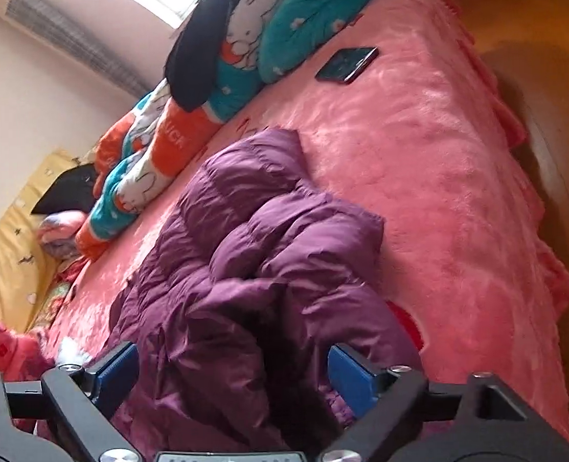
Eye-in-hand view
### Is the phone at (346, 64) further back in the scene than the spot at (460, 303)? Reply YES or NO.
YES

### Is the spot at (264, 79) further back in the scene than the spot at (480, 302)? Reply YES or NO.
YES

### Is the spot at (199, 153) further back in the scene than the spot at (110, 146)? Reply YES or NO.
NO

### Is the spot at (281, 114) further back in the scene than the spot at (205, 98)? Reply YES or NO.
NO

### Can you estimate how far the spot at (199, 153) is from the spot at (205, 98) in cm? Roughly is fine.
roughly 13 centimeters

